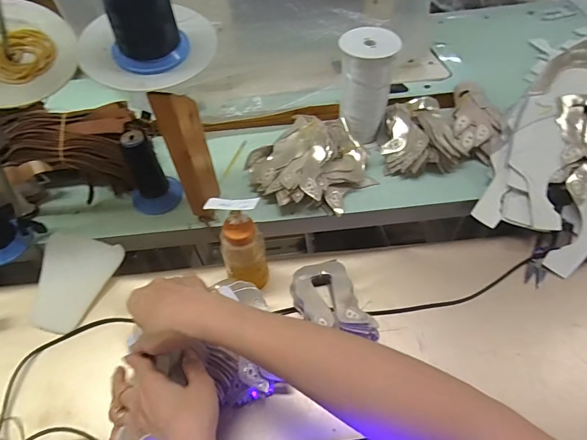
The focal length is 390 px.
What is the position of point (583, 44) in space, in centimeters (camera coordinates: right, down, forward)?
(40.9, -24.8, 54.2)

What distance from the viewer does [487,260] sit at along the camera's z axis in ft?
1.68

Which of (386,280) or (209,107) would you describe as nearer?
(386,280)

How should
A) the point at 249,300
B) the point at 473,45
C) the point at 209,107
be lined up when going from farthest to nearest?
the point at 473,45 → the point at 209,107 → the point at 249,300

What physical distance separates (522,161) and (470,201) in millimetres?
83

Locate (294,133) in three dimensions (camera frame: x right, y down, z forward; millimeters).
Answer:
(1, -125, 558)

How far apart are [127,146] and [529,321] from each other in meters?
0.53

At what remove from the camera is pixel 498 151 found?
53.8 centimetres

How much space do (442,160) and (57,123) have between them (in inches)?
21.52

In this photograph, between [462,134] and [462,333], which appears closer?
[462,333]

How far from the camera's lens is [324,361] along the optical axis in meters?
0.26

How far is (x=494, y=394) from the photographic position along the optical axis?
43.0cm

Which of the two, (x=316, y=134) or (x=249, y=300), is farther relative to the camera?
(x=316, y=134)

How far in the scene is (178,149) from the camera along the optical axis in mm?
424

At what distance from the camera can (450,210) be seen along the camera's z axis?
532 millimetres

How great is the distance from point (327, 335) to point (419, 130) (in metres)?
0.39

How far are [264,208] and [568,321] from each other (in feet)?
1.31

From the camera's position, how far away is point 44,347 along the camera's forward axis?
18.34 inches

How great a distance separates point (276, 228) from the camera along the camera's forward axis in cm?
55.5

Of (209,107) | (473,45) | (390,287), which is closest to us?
(390,287)

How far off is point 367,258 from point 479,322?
0.15 metres

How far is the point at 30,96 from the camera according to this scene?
1.134 ft

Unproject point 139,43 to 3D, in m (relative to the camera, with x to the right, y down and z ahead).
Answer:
(-0.139, -0.160, 0.348)
